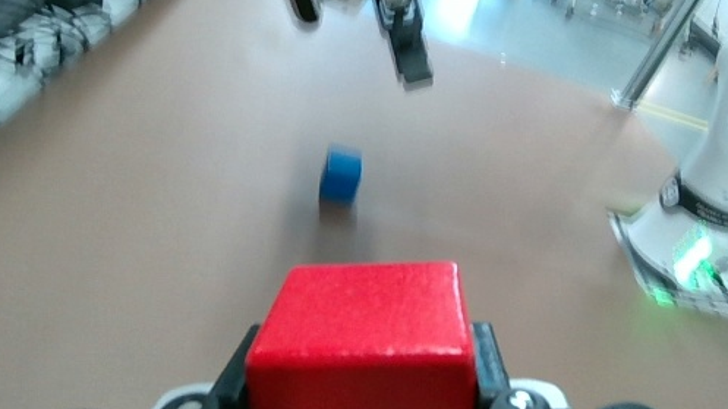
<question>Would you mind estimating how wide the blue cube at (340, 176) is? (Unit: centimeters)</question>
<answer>Around 5.4 centimeters, I'd say.</answer>
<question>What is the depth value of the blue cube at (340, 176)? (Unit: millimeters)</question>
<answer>That's 807 millimeters.</answer>
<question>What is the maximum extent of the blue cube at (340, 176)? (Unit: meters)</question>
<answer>0.084 meters or so.</answer>
